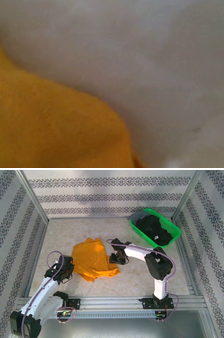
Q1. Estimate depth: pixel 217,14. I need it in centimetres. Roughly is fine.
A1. 7 cm

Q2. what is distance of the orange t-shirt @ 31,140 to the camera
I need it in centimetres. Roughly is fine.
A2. 9 cm

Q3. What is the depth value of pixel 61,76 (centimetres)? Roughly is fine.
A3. 9 cm

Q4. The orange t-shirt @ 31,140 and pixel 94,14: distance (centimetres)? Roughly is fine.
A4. 5 cm

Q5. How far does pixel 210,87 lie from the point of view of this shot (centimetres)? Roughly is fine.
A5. 8 cm

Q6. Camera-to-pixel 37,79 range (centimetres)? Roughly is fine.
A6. 9 cm

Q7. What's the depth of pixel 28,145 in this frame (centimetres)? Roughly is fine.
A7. 9 cm

